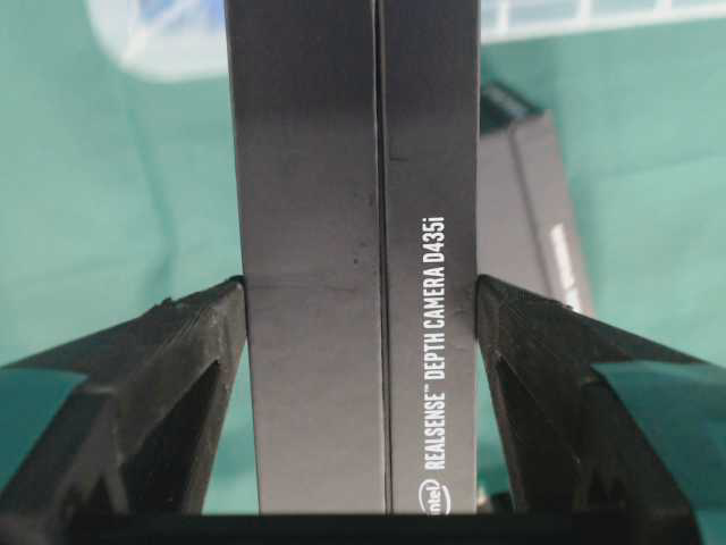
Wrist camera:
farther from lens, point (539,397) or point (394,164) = Point (394,164).
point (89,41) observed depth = 15.8 in.
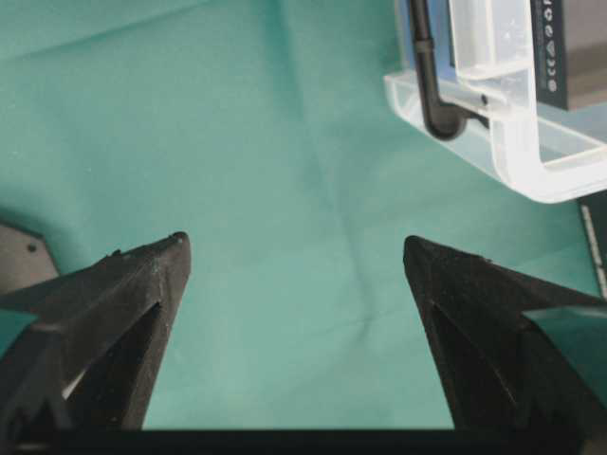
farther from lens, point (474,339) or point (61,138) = Point (61,138).
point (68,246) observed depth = 15.0 in.
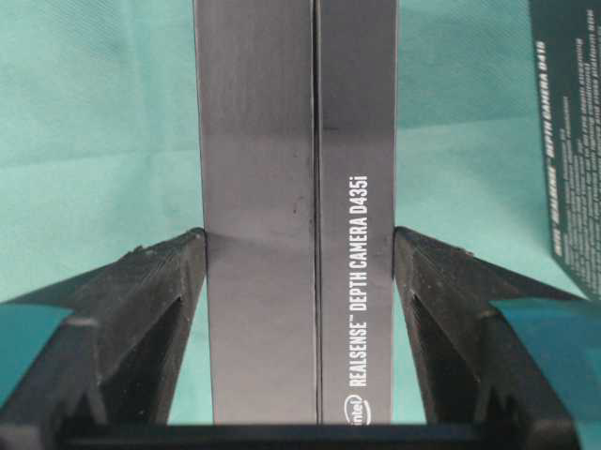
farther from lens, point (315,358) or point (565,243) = Point (565,243).
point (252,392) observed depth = 6.7 in.
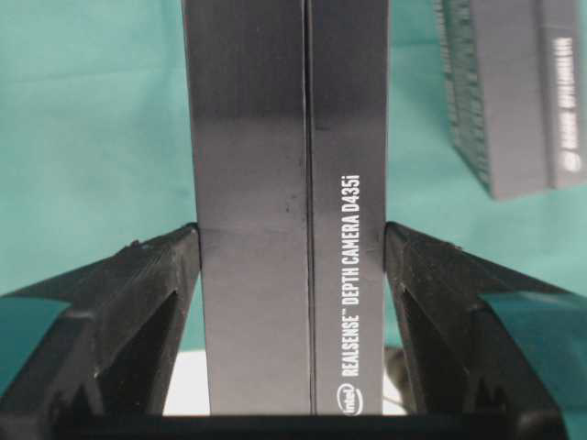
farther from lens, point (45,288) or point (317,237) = Point (317,237).
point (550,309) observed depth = 3.8 in.
